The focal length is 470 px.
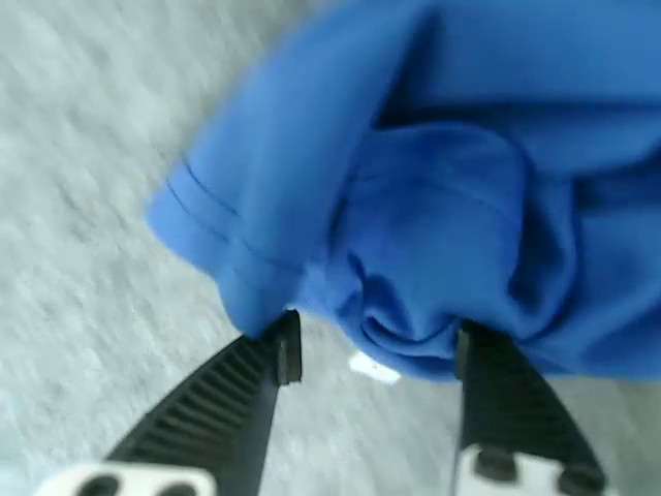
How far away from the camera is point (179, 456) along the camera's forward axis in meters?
0.082

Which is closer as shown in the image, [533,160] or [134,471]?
[134,471]

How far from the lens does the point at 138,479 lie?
0.240 feet

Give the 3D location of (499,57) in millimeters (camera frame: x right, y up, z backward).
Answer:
(38, 40, -101)

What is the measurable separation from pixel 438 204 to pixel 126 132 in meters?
0.084

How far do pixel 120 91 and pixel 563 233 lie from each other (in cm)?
11.6

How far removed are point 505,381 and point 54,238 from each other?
126 millimetres

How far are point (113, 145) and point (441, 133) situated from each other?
0.086 meters

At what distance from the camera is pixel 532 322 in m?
0.116

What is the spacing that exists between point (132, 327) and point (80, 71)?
76mm

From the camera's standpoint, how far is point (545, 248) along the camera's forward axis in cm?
11.5

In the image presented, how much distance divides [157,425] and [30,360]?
0.308ft

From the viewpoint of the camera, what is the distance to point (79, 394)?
0.162m

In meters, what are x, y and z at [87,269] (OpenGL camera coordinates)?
(-0.070, -0.007, -0.142)

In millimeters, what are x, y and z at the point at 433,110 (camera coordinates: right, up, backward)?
(26, 31, -108)

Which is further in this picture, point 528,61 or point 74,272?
point 74,272

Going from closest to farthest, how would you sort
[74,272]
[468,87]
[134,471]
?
[134,471], [468,87], [74,272]

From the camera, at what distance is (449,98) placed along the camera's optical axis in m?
0.106

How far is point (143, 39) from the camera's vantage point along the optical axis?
11.7 cm

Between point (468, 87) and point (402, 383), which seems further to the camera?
point (402, 383)

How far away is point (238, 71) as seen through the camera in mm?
120

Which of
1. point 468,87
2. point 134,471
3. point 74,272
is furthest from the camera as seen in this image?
point 74,272

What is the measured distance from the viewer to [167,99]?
0.123 meters
